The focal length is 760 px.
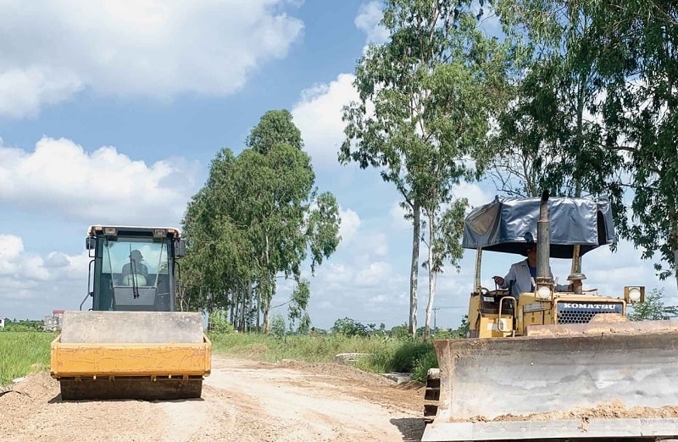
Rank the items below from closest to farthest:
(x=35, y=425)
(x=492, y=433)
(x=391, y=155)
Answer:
(x=492, y=433), (x=35, y=425), (x=391, y=155)

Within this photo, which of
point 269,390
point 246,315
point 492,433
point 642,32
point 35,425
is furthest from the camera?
point 246,315

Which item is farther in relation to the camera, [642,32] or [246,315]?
[246,315]

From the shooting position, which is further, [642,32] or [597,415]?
[642,32]

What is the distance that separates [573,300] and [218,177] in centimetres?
4213

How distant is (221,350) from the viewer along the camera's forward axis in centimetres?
3133

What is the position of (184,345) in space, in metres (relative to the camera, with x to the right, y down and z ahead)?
(-2.10, 1.69, 10.27)

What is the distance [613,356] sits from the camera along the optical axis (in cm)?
705

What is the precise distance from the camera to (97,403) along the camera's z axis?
1008 centimetres

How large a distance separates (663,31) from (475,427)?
42.5ft

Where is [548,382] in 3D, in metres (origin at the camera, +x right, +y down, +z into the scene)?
(1.98, 1.53, 7.15)

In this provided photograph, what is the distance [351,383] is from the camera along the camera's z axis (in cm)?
1606

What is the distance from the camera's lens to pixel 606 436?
21.6 feet

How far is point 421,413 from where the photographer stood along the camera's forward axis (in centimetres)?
1084

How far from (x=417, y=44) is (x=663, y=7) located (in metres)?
13.7

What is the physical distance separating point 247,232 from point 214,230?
2.52m

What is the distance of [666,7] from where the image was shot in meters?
16.9

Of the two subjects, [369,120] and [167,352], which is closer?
[167,352]

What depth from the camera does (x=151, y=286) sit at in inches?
476

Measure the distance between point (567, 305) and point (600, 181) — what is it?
12413mm

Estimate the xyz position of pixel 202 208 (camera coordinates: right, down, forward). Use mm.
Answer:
(-9164, -823, 50625)

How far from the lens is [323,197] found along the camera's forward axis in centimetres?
4459

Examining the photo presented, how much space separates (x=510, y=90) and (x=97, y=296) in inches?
716
